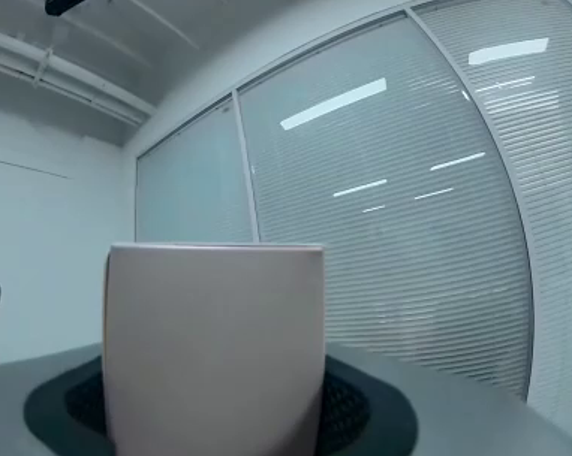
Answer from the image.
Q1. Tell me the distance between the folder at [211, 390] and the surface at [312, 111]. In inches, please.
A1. Roughly 48 inches.

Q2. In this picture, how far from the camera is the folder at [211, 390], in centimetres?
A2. 6 centimetres, roughly.

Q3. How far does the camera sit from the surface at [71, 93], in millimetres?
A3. The camera is 1056 millimetres from the surface at [71, 93].

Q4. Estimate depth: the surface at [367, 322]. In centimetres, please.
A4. I'd estimate 90 centimetres.

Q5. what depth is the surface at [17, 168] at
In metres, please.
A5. 0.86 metres from the camera.

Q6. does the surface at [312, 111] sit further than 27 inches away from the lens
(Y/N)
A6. Y

